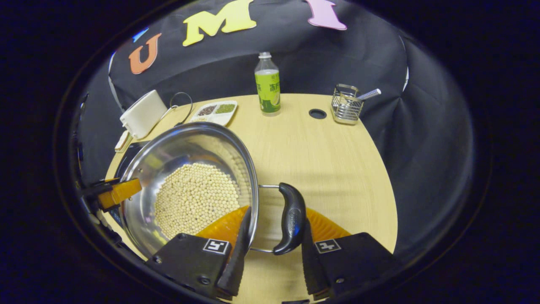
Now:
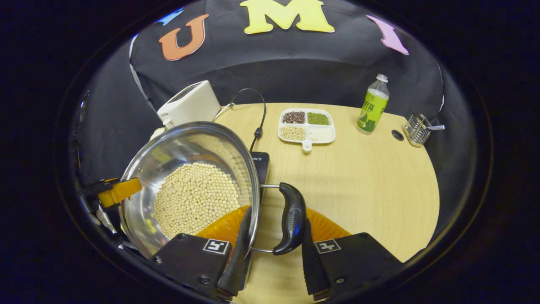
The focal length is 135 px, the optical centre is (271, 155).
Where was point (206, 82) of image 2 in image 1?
[154, 91]
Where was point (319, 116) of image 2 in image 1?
[228, 106]
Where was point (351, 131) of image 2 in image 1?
[254, 115]
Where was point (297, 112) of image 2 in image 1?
[212, 105]
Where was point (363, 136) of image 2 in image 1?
[266, 118]
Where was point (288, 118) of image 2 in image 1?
[202, 112]
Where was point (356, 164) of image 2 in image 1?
hidden
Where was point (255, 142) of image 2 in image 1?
hidden
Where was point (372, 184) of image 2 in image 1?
hidden
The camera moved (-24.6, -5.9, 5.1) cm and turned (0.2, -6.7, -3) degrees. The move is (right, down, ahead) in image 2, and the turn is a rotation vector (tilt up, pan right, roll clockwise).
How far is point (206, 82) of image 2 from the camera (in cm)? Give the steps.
Match in image 1: (154, 91)
Lens distortion: too large to triangulate
Estimated depth ≈ 39.6 cm
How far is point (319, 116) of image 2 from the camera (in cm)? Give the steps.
Match in image 1: (228, 106)
Lens distortion: too large to triangulate
Estimated depth ≈ 40.0 cm
